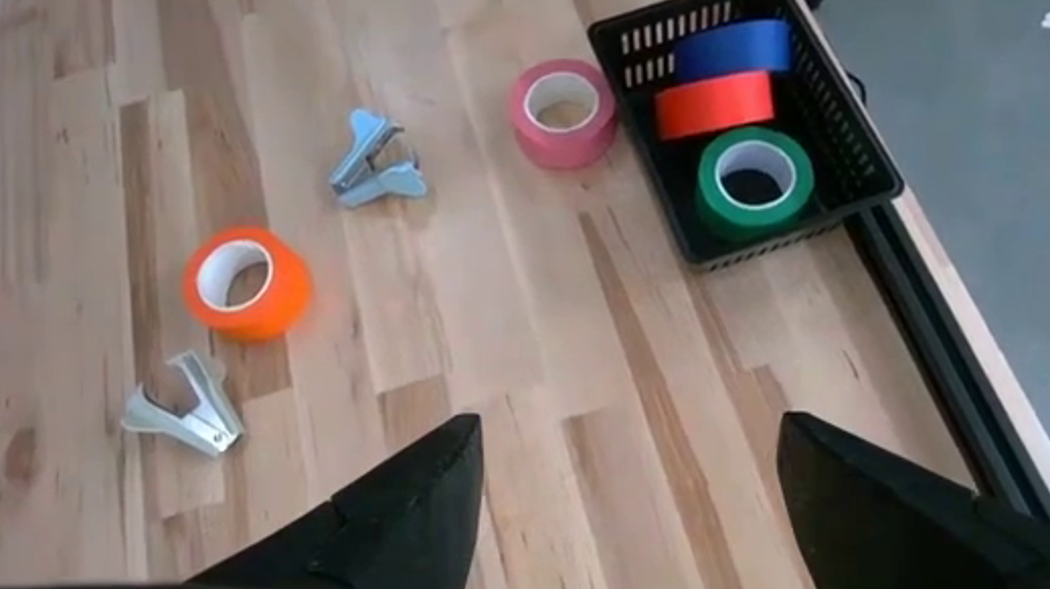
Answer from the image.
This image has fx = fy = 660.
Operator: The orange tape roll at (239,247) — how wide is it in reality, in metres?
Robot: About 0.065 metres
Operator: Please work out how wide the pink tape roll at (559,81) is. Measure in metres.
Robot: About 0.061 metres
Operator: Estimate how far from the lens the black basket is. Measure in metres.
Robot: About 0.352 metres
